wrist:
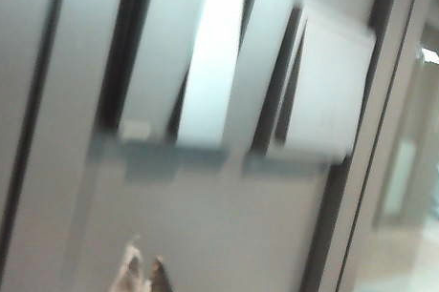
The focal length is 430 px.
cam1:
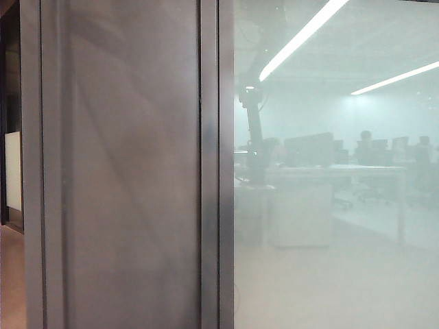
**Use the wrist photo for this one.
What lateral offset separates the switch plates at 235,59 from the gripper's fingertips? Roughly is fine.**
32 millimeters to the right.

